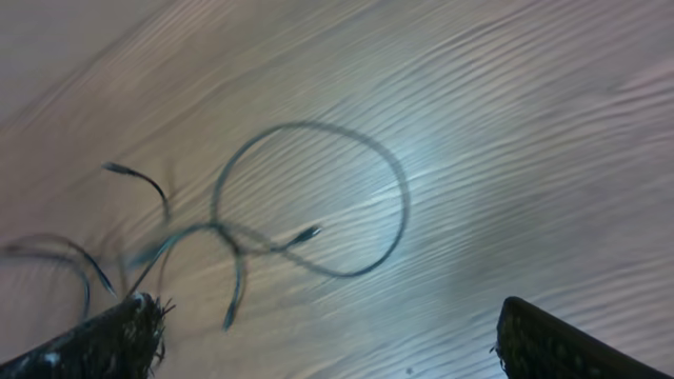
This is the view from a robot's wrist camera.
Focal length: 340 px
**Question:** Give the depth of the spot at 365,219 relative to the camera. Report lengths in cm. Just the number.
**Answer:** 40.3

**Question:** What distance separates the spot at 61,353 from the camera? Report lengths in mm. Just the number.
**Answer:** 62

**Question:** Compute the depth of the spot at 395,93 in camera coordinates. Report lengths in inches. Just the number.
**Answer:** 15.6

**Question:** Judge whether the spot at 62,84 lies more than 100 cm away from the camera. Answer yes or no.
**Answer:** No.

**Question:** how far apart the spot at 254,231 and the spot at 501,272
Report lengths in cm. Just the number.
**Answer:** 29.5

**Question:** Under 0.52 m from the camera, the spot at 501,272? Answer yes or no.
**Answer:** Yes.

